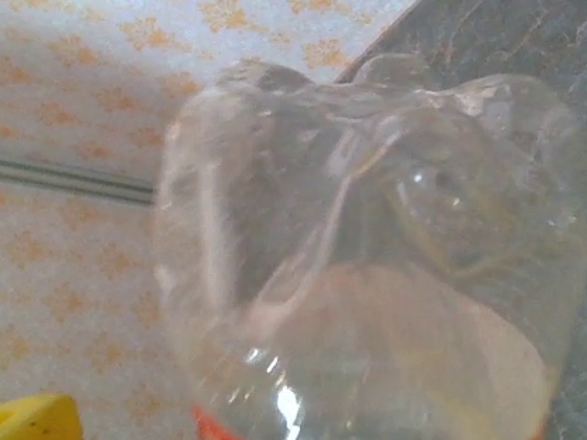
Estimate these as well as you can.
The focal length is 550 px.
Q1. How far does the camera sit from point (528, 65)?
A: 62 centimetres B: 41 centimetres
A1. B

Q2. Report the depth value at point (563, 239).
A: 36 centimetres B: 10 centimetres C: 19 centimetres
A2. A

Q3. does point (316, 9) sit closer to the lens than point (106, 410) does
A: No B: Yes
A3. B

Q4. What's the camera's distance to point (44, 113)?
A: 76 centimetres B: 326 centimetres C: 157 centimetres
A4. A

